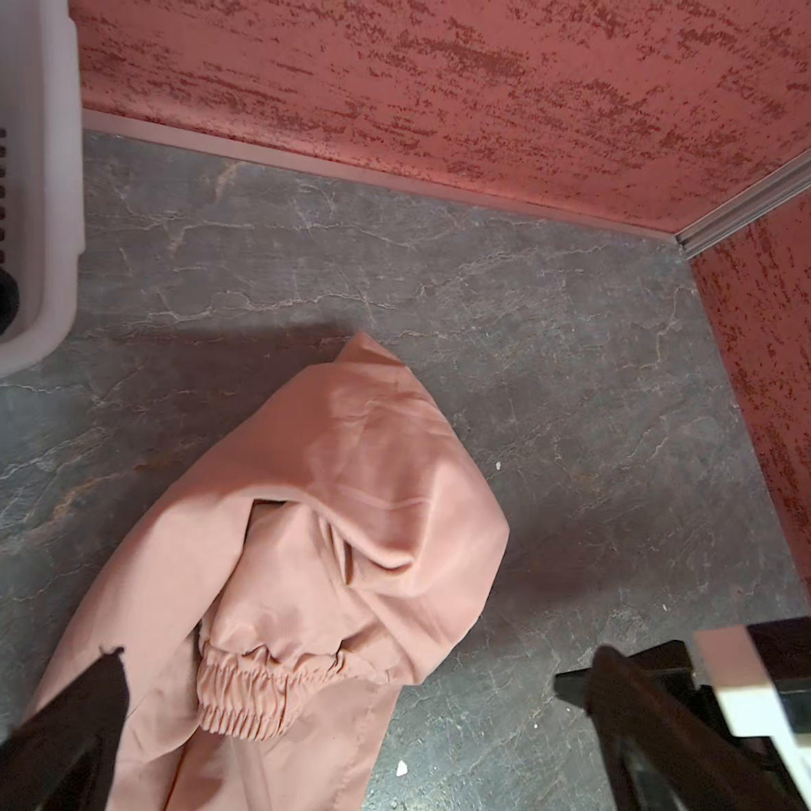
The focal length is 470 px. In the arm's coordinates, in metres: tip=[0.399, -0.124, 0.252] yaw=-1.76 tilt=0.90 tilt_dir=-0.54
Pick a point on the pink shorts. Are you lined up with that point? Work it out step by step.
Pink shorts: at (309, 573)
Where the gripper would land if lowered straight down: (225, 632)
Offset right in the picture ~ 0.034 m
Offset up in the picture ~ 0.026 m
Picture right, in the arm's axes = (cos(yaw), sin(yaw)) = (cos(-1.76), sin(-1.76)) = (-0.188, -0.982)
Picture up, in the arm's axes = (-sin(yaw), cos(yaw)) = (0.982, -0.188)
Move = offset right * picture right + offset up * picture up = 0.034 * (-0.188, -0.982) + 0.026 * (0.982, -0.188) = (0.019, -0.038) m
Goal = tip + move = (0.399, -0.124) + (0.019, -0.038) = (0.418, -0.162) m
Distance to move = sqrt(0.019**2 + (-0.038)**2) = 0.042 m
Lined up (within 0.02 m)? 0.042 >= 0.02, so no
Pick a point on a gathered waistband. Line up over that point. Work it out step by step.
Gathered waistband: at (253, 688)
Where the gripper would land if lowered straight down: (225, 632)
Offset right in the picture ~ 0.017 m
Offset up in the picture ~ -0.024 m
Picture right, in the arm's axes = (cos(yaw), sin(yaw)) = (cos(-1.76), sin(-1.76)) = (-0.188, -0.982)
Picture up, in the arm's axes = (-sin(yaw), cos(yaw)) = (0.982, -0.188)
Move = offset right * picture right + offset up * picture up = 0.017 * (-0.188, -0.982) + (-0.024) * (0.982, -0.188) = (-0.027, -0.012) m
Goal = tip + move = (0.399, -0.124) + (-0.027, -0.012) = (0.372, -0.136) m
Distance to move = sqrt((-0.027)**2 + (-0.012)**2) = 0.030 m
Already lined up (within 0.02 m)? 0.030 >= 0.02, so no
